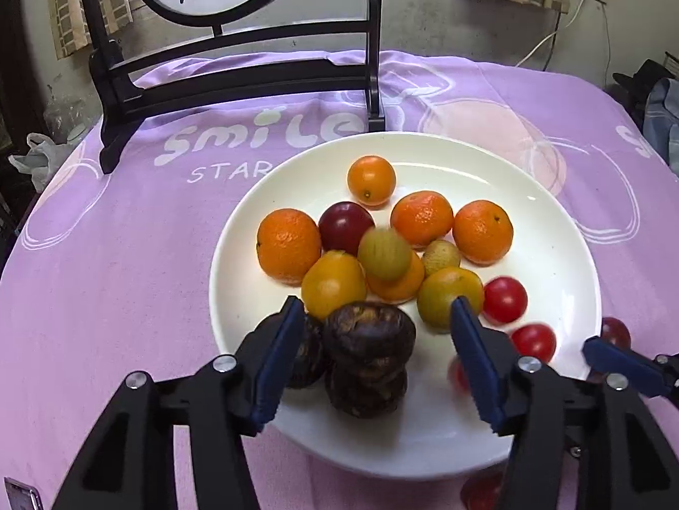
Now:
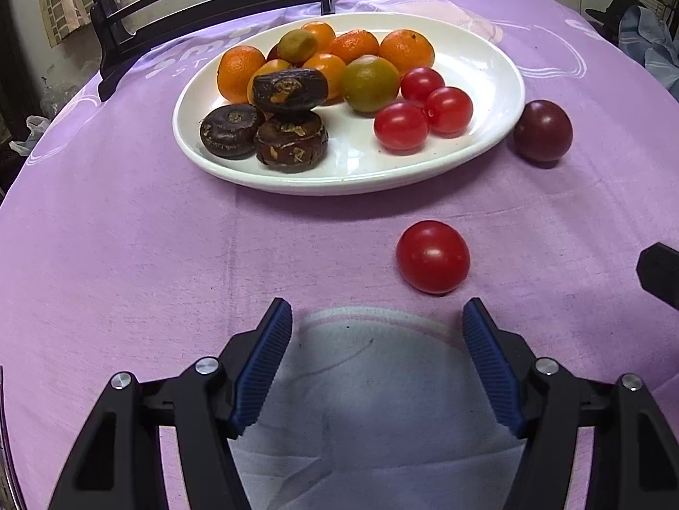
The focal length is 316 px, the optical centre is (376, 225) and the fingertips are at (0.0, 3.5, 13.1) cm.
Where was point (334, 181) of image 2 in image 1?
[419, 472]
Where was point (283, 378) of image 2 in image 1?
out of view
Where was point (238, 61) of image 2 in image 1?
[285, 234]
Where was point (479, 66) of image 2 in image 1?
[551, 243]
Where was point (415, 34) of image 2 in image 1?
[498, 211]
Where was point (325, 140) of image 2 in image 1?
[406, 388]
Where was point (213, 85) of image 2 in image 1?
[250, 248]
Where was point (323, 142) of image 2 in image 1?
[404, 392]
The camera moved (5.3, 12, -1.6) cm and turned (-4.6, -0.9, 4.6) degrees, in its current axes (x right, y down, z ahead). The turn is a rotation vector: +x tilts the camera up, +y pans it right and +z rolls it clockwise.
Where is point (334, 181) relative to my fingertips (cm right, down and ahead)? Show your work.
Same point in image 1: (419, 472)
Lens distortion: too large to triangulate
Estimated depth ≈ 13.0 cm
Right of the camera = (x - centre x) · depth / focal length = (334 - 376) · 13.0 / 316 = -1.7 cm
Down from the camera = (y - centre y) · depth / focal length = (181 - 225) · 13.0 / 316 = -1.8 cm
Offset = (right, down, depth) - fingertips = (-1.7, -1.8, 13.0) - (0.0, 3.5, 13.1) = (-1.7, -5.3, -0.1) cm
Between the fingers? no
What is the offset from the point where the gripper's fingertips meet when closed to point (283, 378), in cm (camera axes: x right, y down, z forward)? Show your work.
Same point in image 1: out of view, so can't triangulate
Estimated depth ≈ 11.8 cm
Right of the camera ≈ -3.9 cm
Down from the camera ≈ 6.5 cm
Offset = (right, down, depth) - fingertips = (-3.9, 6.5, 11.8) - (0.0, 3.5, 13.1) = (-3.9, 3.0, -1.3) cm
Between the fingers? no
